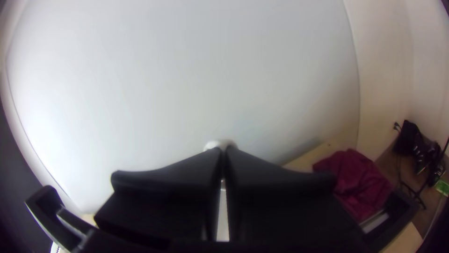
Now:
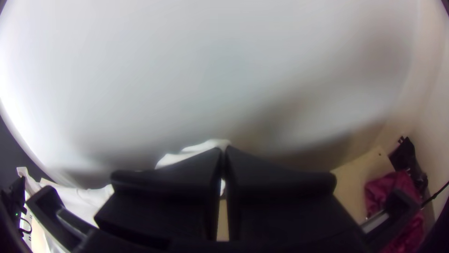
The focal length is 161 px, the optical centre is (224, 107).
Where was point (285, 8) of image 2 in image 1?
[228, 86]
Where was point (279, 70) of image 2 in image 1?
[236, 115]
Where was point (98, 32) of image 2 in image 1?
[145, 112]
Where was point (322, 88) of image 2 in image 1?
[268, 117]
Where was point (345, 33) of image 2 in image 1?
[270, 81]
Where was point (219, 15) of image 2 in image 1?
[200, 99]
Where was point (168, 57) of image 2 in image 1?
[182, 121]
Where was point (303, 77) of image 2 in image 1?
[252, 115]
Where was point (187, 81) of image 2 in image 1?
[193, 131]
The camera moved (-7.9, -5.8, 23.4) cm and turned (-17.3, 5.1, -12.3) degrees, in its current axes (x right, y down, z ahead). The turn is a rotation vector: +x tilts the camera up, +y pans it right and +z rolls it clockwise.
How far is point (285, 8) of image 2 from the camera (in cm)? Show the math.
In image 1: (228, 86)
Lens distortion: too large to triangulate
Depth by eye ≈ 16.6 cm
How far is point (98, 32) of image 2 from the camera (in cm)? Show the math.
In image 1: (145, 112)
Lens distortion: too large to triangulate
Depth by eye ≈ 15.3 cm
